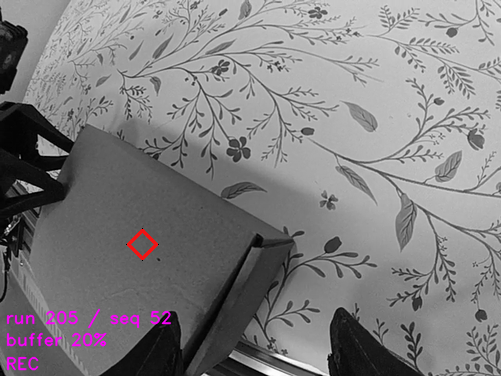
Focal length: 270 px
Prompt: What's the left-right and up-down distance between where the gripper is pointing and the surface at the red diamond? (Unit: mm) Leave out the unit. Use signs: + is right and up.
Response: (-59, +5)

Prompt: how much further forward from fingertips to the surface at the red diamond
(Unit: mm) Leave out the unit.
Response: 43

